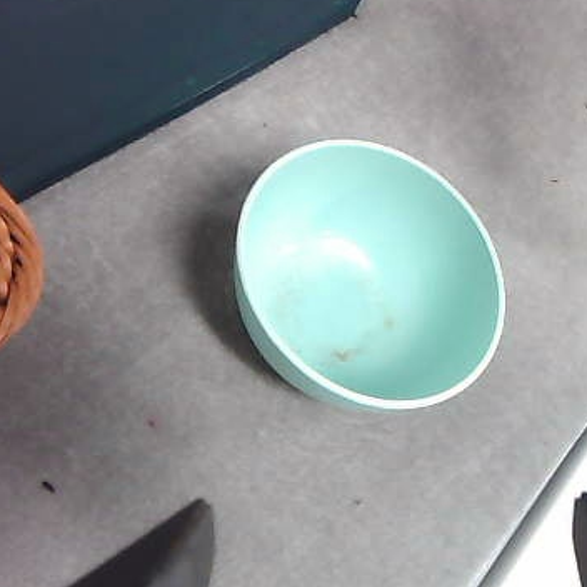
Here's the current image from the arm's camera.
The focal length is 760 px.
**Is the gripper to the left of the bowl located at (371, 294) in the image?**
No

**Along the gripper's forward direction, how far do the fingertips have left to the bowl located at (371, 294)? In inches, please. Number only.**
9.7

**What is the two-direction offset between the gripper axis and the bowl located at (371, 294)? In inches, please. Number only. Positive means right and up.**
(-0.5, -1.5)

